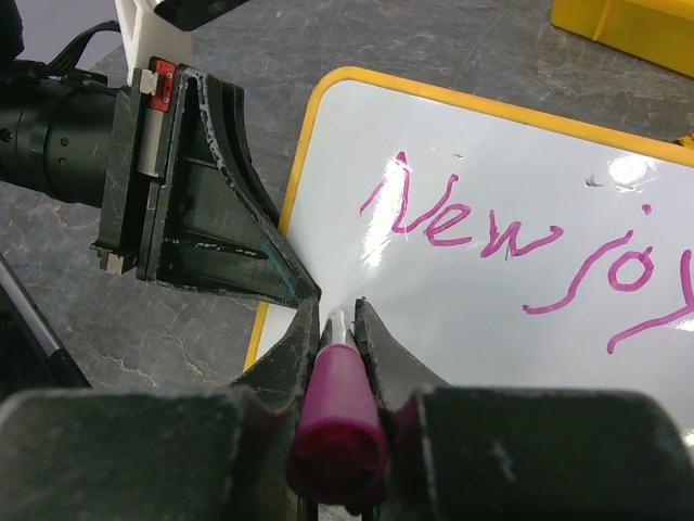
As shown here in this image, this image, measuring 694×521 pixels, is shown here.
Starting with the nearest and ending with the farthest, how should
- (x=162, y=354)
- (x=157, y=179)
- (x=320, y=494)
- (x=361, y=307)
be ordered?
(x=320, y=494) < (x=361, y=307) < (x=157, y=179) < (x=162, y=354)

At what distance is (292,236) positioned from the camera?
224 mm

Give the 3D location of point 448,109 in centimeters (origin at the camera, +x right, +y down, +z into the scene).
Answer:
(4.3, -6.4, 17.7)

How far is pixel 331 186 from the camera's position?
0.685ft

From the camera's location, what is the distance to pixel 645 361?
0.516 ft

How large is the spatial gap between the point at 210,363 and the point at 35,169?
0.553ft

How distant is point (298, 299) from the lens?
0.713ft

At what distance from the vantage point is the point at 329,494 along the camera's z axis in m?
0.069

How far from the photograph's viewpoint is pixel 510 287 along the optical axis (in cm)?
17.6

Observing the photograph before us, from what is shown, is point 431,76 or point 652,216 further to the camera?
point 431,76

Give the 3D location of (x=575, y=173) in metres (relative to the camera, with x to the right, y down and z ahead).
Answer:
(0.087, -0.033, 0.160)

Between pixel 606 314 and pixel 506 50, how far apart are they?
30.7 cm

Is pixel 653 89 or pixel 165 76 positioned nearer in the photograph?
pixel 165 76

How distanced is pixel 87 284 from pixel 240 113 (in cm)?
23.2

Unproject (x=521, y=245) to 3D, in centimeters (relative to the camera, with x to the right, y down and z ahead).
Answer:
(7.2, -0.6, 17.2)

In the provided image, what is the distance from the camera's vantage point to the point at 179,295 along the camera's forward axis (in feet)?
1.101

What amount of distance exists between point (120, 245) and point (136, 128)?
0.052 metres

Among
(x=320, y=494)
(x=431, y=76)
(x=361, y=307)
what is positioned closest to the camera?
(x=320, y=494)

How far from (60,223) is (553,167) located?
41.8 centimetres

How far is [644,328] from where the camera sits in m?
0.156

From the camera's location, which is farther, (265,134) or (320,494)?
(265,134)

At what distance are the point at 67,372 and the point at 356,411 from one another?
13.23 inches

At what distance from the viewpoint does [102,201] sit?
20.0cm
